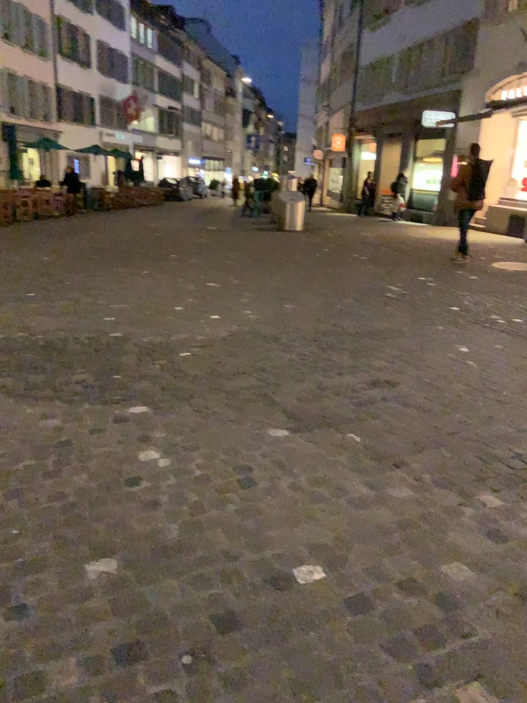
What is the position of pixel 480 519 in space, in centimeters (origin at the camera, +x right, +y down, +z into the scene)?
(84, 67, 224)

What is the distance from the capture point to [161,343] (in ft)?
14.4

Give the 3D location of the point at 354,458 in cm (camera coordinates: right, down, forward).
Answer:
(42, 53, 269)

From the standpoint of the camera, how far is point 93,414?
3.14m

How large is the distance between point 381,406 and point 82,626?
2031 millimetres

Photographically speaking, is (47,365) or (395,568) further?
(47,365)

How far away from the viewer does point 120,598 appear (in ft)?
5.91

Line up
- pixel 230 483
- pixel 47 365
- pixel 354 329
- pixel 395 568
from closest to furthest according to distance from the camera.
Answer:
1. pixel 395 568
2. pixel 230 483
3. pixel 47 365
4. pixel 354 329

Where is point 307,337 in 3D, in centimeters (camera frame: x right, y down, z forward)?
(35, -5, 456)

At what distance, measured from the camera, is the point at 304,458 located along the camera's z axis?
2.68 m

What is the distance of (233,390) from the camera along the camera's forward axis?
350 centimetres

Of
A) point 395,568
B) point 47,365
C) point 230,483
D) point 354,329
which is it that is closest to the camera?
point 395,568

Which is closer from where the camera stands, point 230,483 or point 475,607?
point 475,607

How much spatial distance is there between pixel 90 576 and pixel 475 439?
6.31 ft

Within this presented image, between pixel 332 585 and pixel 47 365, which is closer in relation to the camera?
pixel 332 585

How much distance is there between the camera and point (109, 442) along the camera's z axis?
282 centimetres

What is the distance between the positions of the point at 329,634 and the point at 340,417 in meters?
1.53

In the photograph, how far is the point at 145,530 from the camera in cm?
214

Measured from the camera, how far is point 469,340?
4574 mm

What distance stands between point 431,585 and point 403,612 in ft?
0.55

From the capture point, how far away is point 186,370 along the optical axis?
3.82 meters

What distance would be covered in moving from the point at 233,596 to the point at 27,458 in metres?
1.34

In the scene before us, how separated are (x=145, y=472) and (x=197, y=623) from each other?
931 mm
